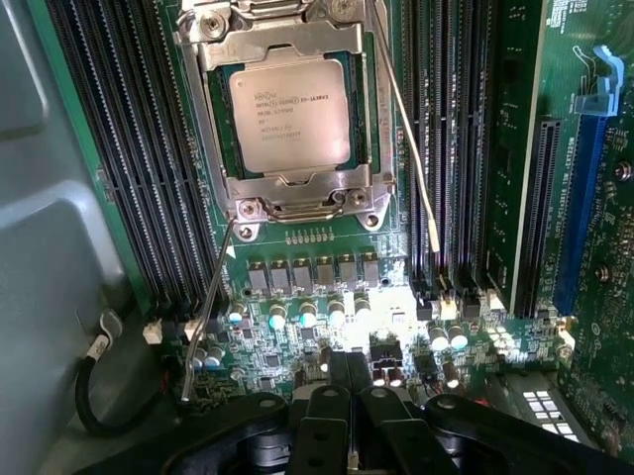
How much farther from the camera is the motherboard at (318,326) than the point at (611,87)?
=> About 6.5 cm further away.
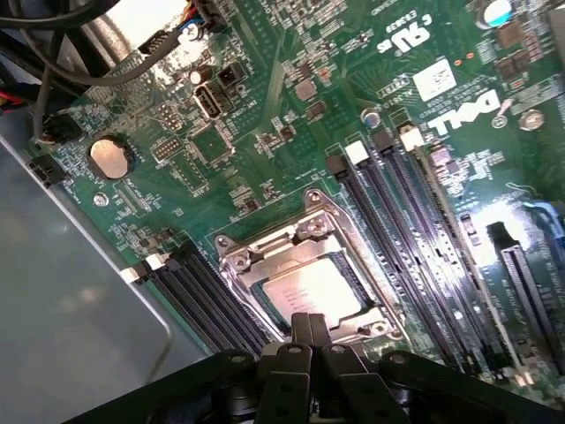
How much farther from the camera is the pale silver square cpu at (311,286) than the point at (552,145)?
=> About 4.2 cm further away.
